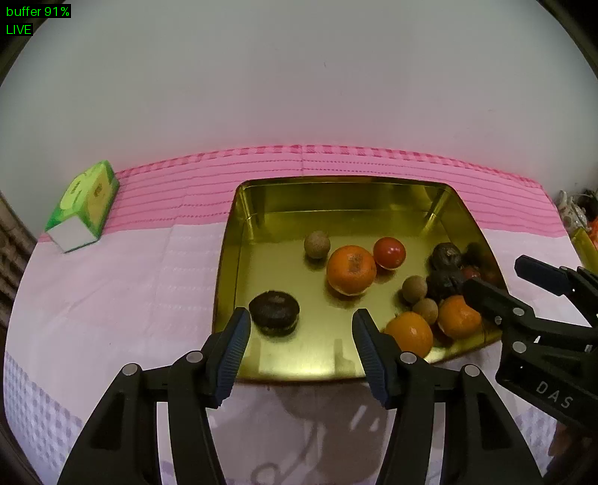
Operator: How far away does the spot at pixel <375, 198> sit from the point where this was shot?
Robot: 0.231 m
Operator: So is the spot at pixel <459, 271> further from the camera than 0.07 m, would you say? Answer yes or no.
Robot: Yes
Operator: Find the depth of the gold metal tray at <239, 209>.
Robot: 0.206 m
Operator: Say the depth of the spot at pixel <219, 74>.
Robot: 0.224 m
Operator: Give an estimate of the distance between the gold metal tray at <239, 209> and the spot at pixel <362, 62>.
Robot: 0.251 m
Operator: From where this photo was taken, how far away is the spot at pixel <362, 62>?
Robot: 0.215 m
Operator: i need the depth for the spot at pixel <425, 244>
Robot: 0.222 m
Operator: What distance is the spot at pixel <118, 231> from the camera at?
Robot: 0.238 m
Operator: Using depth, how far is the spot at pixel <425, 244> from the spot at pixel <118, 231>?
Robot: 0.380 m
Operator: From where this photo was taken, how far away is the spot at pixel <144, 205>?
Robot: 0.265 m
